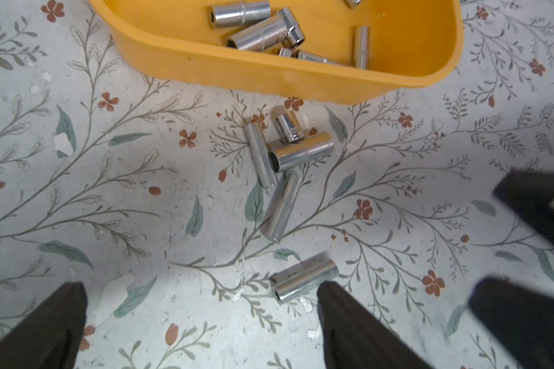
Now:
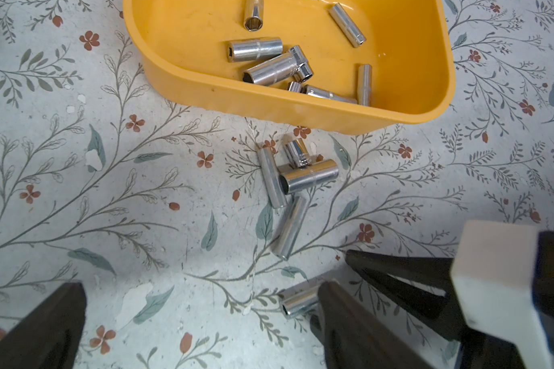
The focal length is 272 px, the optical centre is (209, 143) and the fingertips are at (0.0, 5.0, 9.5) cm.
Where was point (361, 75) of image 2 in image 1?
[358, 39]
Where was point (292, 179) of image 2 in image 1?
[283, 156]
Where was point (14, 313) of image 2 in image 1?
out of view
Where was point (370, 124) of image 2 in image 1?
[368, 92]
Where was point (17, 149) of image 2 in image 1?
out of view
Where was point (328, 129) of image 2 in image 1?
[322, 99]
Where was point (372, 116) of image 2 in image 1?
[370, 81]
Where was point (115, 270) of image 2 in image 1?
[91, 262]
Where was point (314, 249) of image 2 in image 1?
[308, 229]
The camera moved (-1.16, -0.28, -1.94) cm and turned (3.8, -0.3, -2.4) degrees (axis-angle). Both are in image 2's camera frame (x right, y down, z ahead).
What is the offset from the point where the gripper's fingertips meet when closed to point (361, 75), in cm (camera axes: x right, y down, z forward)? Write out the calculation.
Same point in image 1: (358, 39)
Lens distortion: small, but non-square pixels can throw off triangulation
Depth by eye ≈ 25.9 cm
Right of the camera ≈ 14.6 cm
Down from the camera ≈ -6.0 cm
From the fingertips = (right, down, depth) − fingertips = (14.6, -6.0, 25.9) − (0.0, 5.0, 9.5) = (14.6, -11.0, 16.4) cm
Is that point where the fingertips would close? no
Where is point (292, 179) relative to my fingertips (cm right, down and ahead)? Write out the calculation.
Same point in image 1: (283, 156)
Lens distortion: small
Without the rotation = (283, 156) rotated by (-3.8, 0.3, 2.4) degrees = (284, 177)
Parallax in x = 284 − 292 = -8 px, too small to triangulate
Depth by eye ≈ 21.4 cm
Right of the camera = (x − centre x) × depth / focal length = (292 − 209) × 21.4 / 272 = 6.5 cm
Down from the camera = (y − centre y) × depth / focal length = (179 − 143) × 21.4 / 272 = 2.8 cm
From the fingertips = (right, down, depth) − fingertips = (6.5, 2.8, 21.4) − (0.0, 5.0, 9.5) = (6.5, -2.2, 11.9) cm
Is that point where the fingertips would close? no
